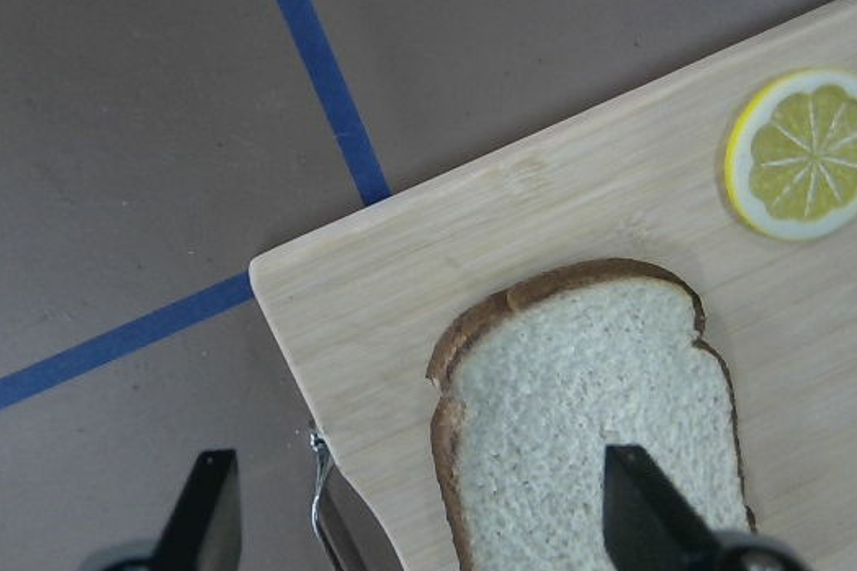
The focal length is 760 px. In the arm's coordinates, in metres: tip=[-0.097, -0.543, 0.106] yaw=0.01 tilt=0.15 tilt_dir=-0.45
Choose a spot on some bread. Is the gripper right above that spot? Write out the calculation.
Bread: pixel (589, 357)
Where the gripper would land: (361, 332)
Offset right in the image ≈ 0.075 m
Offset up in the image ≈ -0.011 m
Image right, in the arm's axes = (cos(yaw), sin(yaw)) = (cos(0.01), sin(0.01)) = (1.000, 0.010)
Image up, in the arm's axes = (-sin(yaw), cos(yaw)) = (-0.010, 1.000)
Move = offset right × image right + offset up × image up = 0.075 × (1.000, 0.010) + (-0.011) × (-0.010, 1.000) = (0.075, -0.010) m
Target = tip + move = (-0.097, -0.543) + (0.075, -0.010) = (-0.022, -0.553) m
Length of the move = √(0.075² + (-0.010)²) = 0.076 m
Lined up (within 0.02 m)? 0.076 ≥ 0.02, so no
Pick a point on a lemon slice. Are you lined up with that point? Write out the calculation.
Lemon slice: pixel (803, 162)
Where the gripper would land: (361, 332)
Offset right in the image ≈ 0.149 m
Offset up in the image ≈ 0.051 m
Image right, in the arm's axes = (cos(yaw), sin(yaw)) = (cos(0.01), sin(0.01)) = (1.000, 0.010)
Image up, in the arm's axes = (-sin(yaw), cos(yaw)) = (-0.010, 1.000)
Move = offset right × image right + offset up × image up = 0.149 × (1.000, 0.010) + 0.051 × (-0.010, 1.000) = (0.148, 0.052) m
Target = tip + move = (-0.097, -0.543) + (0.148, 0.052) = (0.051, -0.491) m
Length of the move = √(0.148² + 0.052²) = 0.157 m
Lined up (within 0.02 m)? 0.157 ≥ 0.02, so no
